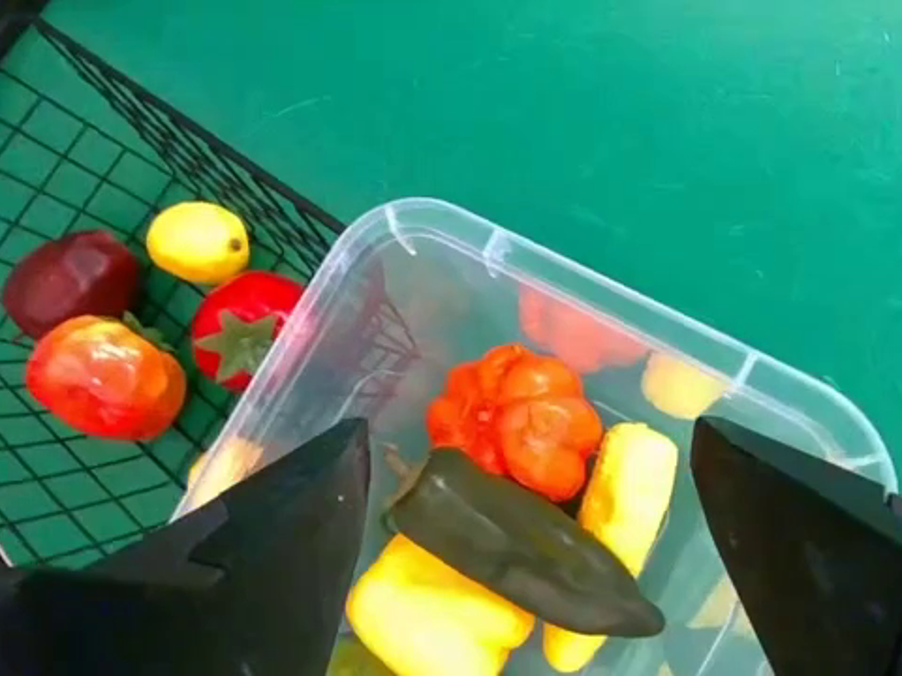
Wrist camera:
Would it be correct to say the dark green pepper at pixel x=493, y=528 sits farther from the lens than the orange-red tomato at pixel x=104, y=378?
A. yes
B. no
Answer: B. no
Which half of the photo could you skip when looking for the orange-red tomato at pixel x=104, y=378, left or right?
A. right
B. left
Answer: A. right
To correct an aim that landed on the orange-red tomato at pixel x=104, y=378 when the dark green pepper at pixel x=493, y=528 was the target, which way in the image should it move, right or left?
A. left
B. right
Answer: B. right
